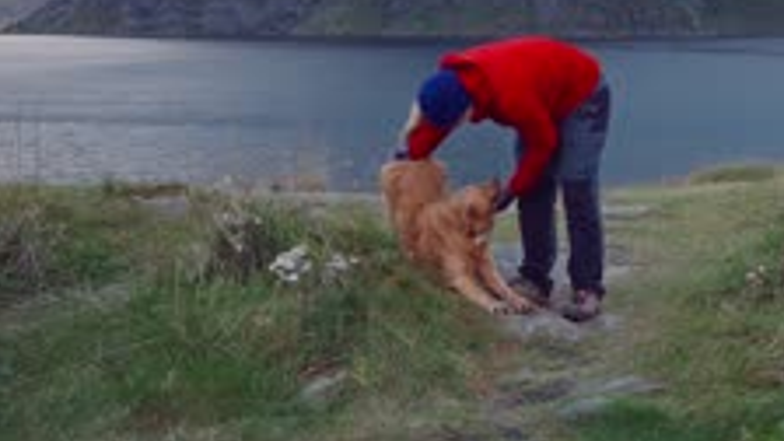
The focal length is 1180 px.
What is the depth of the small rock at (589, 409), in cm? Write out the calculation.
Endpoints: (557, 414), (613, 401)
True size ≈ 27.1 cm
Size in pixels = sqrt((613 - 557)^2 + (414 - 401)^2) = 57 px
Distance = focal length * true size / size in pixels = 1180 * 27.1 / 57 = 561.0 cm
